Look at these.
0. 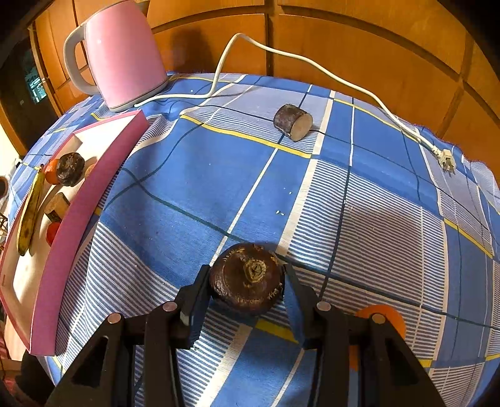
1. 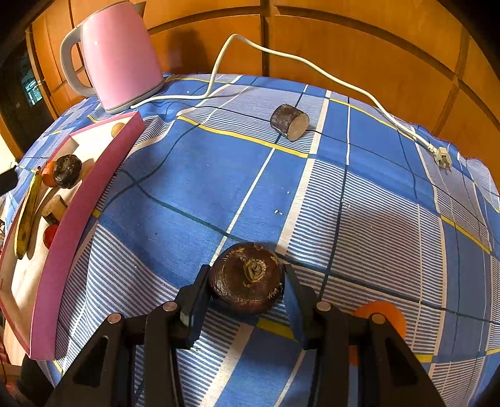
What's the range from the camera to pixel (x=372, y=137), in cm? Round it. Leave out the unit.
20
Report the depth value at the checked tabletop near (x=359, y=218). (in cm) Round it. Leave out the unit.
14
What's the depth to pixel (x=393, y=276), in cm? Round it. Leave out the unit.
11
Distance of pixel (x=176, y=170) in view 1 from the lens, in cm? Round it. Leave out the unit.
17
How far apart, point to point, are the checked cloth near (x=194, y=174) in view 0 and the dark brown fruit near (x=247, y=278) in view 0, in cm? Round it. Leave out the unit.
11
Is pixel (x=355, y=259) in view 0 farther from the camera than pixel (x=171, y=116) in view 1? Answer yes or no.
No.
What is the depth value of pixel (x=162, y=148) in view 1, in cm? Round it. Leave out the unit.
19
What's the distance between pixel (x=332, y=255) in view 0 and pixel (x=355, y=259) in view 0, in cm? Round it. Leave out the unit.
2
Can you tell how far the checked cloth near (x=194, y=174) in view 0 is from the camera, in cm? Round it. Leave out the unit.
17
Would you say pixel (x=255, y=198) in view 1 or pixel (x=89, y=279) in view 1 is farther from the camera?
pixel (x=255, y=198) in view 1
